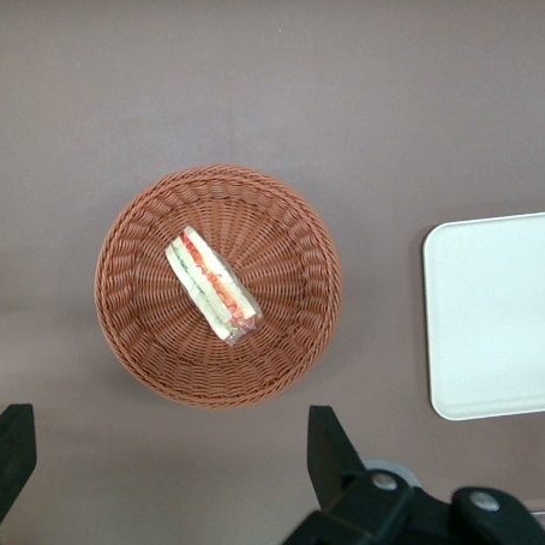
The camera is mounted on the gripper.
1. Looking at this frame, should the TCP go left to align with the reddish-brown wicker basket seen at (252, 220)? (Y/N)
N.
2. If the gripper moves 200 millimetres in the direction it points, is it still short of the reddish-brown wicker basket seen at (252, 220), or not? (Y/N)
Y.
